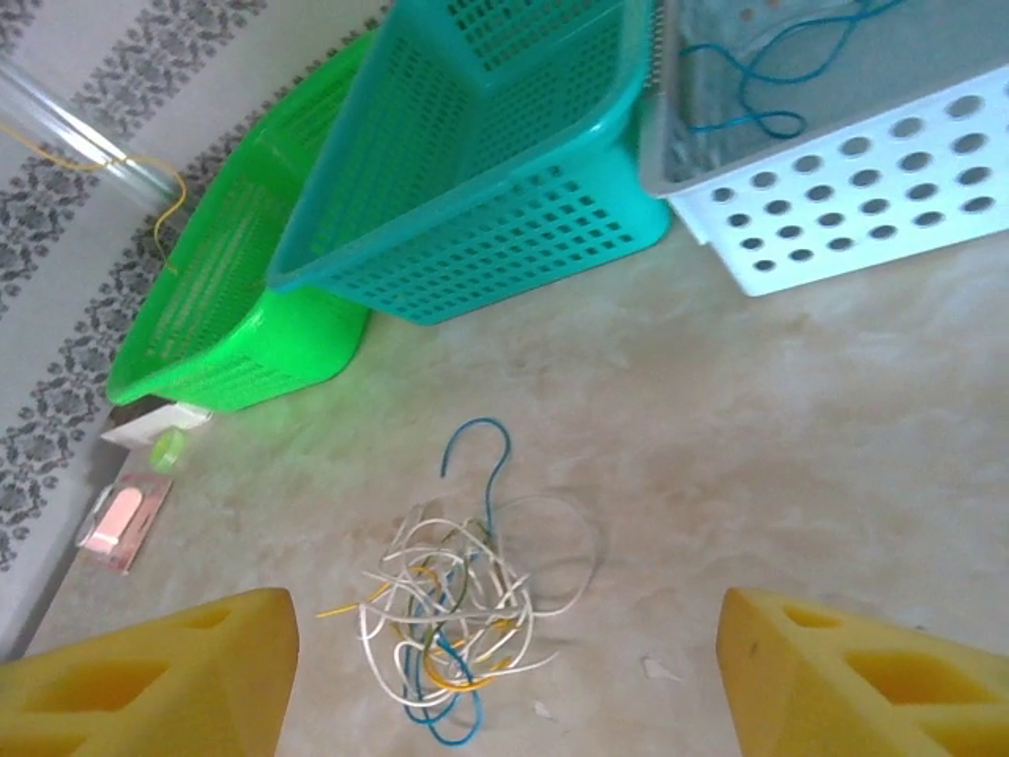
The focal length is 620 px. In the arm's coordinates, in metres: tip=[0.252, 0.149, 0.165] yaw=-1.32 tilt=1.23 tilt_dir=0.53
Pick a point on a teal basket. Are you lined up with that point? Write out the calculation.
Teal basket: at (538, 204)
Going straight down, the gripper lands at: (813, 753)
Gap right in the picture ≈ -0.037 m
Gap up in the picture ≈ 0.229 m
Picture right, in the arm's axes = (cos(yaw), sin(yaw)) = (cos(-1.32), sin(-1.32)) = (0.248, -0.969)
Picture up, in the arm's axes = (-sin(yaw), cos(yaw)) = (0.969, 0.248)
Move = gap right × picture right + gap up × picture up = -0.037 × (0.248, -0.969) + 0.229 × (0.969, 0.248) = (0.213, 0.093) m
New position = tip + move = (0.252, 0.149) + (0.213, 0.093) = (0.465, 0.242) m
Length of the move = √(0.213² + 0.093²) = 0.232 m
Lined up (within 0.02 m)? 0.232 ≥ 0.02, so no
